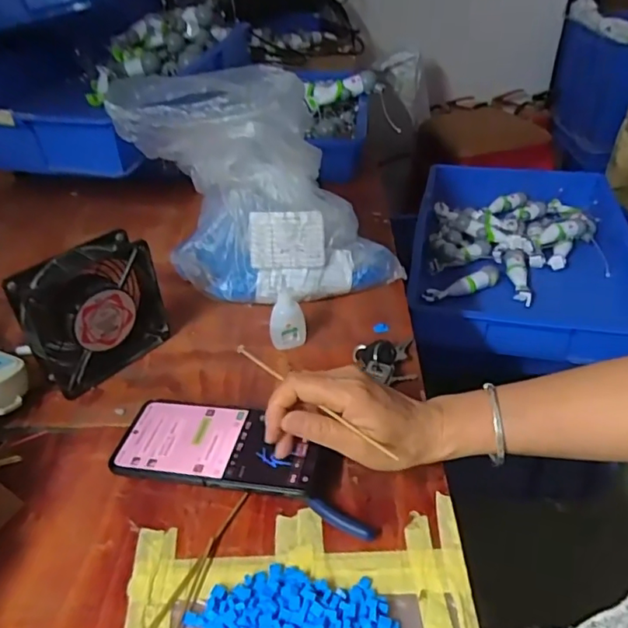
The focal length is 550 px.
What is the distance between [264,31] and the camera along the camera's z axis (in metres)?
1.978

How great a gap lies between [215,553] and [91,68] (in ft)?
3.892

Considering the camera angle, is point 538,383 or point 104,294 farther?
point 104,294

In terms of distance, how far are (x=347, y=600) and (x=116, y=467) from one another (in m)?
0.216

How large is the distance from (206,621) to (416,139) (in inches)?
69.03

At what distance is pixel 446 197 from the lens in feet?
4.248

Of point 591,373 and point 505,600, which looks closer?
point 591,373

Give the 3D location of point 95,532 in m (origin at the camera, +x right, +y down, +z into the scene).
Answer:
(-0.166, 0.165, 0.413)

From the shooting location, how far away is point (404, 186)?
1659mm

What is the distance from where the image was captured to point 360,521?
0.409 m

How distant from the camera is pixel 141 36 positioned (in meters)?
1.157

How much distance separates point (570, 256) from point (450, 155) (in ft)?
2.905

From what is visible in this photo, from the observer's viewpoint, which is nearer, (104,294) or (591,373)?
(591,373)

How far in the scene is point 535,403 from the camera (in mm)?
398

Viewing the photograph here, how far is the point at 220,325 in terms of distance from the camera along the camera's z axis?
61.2 cm

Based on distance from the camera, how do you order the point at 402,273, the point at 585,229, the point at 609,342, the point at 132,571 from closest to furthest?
the point at 132,571
the point at 402,273
the point at 609,342
the point at 585,229

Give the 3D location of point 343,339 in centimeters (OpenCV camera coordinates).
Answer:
(3.2, 2.7, 58.1)

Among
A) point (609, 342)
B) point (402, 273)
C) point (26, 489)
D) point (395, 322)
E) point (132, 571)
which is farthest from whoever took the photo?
point (609, 342)

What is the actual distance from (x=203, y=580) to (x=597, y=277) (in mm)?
914

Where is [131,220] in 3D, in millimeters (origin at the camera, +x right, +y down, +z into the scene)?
(-271, -139, 812)

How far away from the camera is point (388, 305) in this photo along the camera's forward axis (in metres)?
0.624

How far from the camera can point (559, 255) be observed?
1053 millimetres

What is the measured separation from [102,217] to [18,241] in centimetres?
13.7
